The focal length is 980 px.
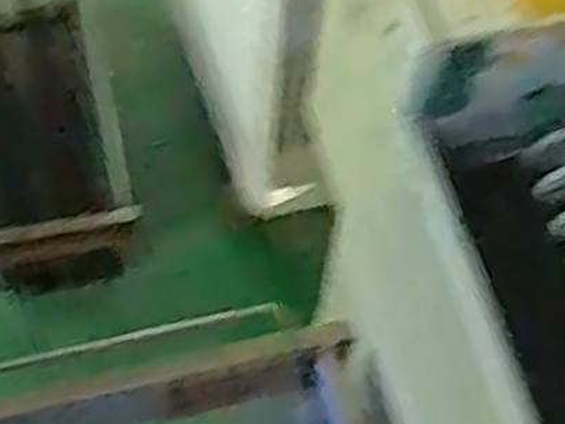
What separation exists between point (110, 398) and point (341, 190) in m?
0.244

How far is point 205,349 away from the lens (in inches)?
30.62

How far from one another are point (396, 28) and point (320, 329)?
0.964ft

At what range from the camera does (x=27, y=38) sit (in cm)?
187.6

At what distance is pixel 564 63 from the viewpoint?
59.0 centimetres

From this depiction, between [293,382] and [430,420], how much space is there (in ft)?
0.442

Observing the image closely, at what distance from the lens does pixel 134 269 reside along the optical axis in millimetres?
1784

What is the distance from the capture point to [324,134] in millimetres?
736

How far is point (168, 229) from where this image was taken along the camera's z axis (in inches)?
71.53

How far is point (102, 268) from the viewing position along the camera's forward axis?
5.850 ft

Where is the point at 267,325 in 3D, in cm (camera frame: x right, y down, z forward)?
(-1.3, 9.1, 79.1)

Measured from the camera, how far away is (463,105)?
0.594 m

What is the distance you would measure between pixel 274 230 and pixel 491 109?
114.8 cm

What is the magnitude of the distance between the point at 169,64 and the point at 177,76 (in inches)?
1.06

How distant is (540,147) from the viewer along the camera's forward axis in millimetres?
596

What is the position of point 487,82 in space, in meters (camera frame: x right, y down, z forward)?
(0.119, -0.076, 0.592)

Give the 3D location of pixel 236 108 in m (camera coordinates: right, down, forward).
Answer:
(-0.087, -0.192, 1.809)
